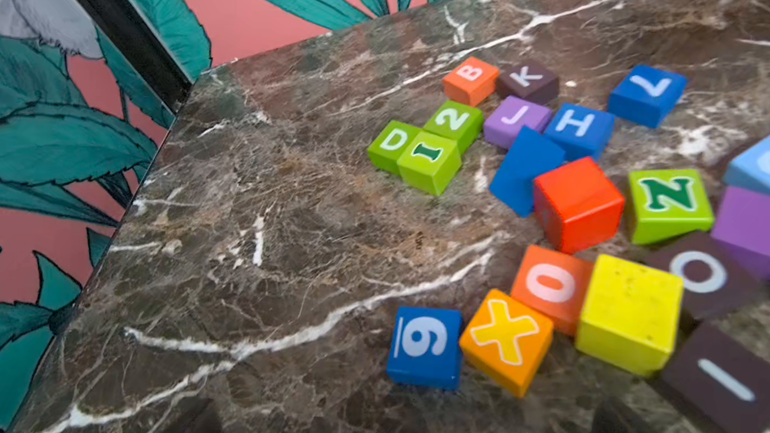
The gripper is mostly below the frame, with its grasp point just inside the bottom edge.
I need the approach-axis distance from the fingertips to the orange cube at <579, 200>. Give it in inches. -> Approx. 3.6 inches
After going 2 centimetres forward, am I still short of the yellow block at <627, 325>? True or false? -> True
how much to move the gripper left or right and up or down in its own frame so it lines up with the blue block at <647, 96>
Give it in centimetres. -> Right 13.8 centimetres, then up 4.0 centimetres
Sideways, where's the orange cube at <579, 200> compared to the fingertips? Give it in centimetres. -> Right 7.8 centimetres
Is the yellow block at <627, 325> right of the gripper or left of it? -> Right
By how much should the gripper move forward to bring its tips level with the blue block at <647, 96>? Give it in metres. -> Approx. 0.157 metres
